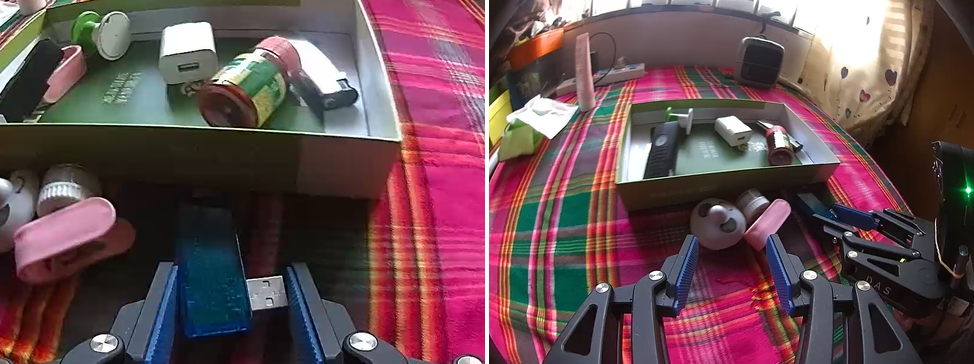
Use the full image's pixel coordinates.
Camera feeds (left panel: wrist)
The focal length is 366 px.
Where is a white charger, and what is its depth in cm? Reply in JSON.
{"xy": [187, 52], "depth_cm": 19.5}
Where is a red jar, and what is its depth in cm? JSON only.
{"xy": [249, 86], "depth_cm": 15.4}
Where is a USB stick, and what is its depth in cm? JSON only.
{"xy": [211, 276], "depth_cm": 11.5}
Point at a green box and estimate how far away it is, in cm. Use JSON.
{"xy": [172, 145], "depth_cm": 14.0}
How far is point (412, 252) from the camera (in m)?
0.13
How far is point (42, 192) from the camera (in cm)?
13.4
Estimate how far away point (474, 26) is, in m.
0.25
